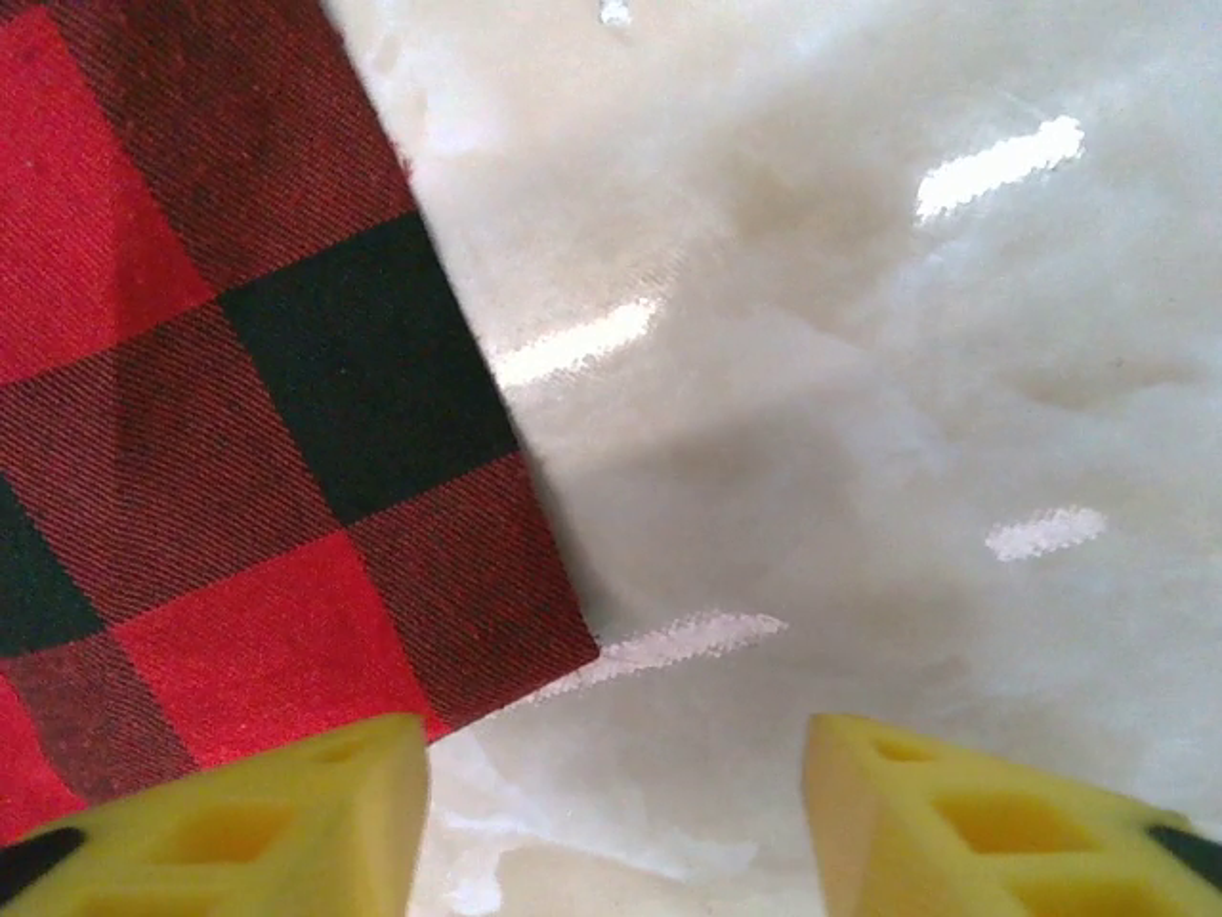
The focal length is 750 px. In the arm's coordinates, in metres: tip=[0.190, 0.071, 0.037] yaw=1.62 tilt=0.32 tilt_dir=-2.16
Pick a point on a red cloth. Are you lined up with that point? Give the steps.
Red cloth: pixel (273, 530)
Where the gripper would land: (662, 638)
Error right in the image ≈ -0.060 m
Error up in the image ≈ 0.018 m
Image right, in the arm's axes = (cos(yaw), sin(yaw)) = (cos(1.62), sin(1.62)) = (-0.049, 0.999)
Image up, in the arm's axes = (-sin(yaw), cos(yaw)) = (-0.999, -0.049)
Move = error right · image right + error up · image up = -0.060 · (-0.049, 0.999) + 0.018 · (-0.999, -0.049) = (-0.015, -0.061) m
Goal = tip + move = (0.190, 0.071) + (-0.015, -0.061) = (0.175, 0.010) m
Length of the move = √((-0.015)² + (-0.061)²) = 0.063 m
Lined up (within 0.02 m)? 0.063 ≥ 0.02, so no
